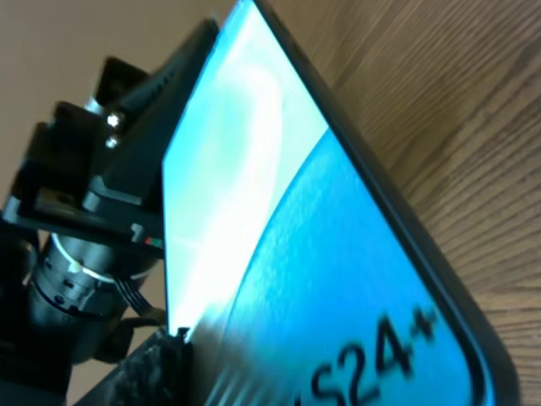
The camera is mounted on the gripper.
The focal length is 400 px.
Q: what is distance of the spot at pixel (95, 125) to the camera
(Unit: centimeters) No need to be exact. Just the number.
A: 19
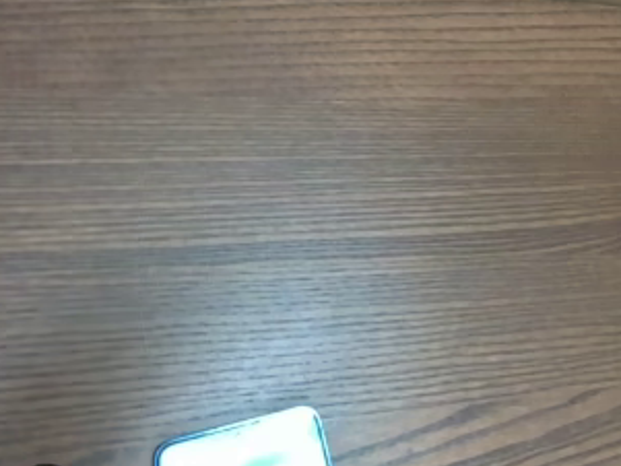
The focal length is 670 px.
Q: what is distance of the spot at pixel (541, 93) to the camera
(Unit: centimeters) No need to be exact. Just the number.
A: 41
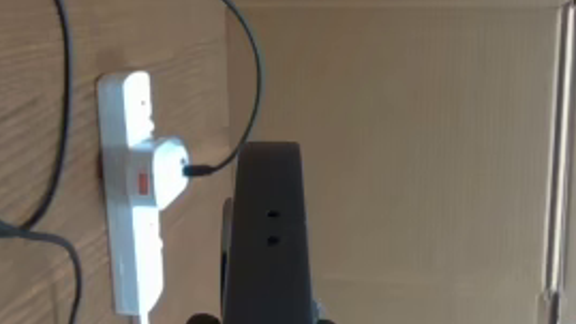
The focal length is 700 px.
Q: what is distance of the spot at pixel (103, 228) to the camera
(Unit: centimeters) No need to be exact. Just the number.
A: 57
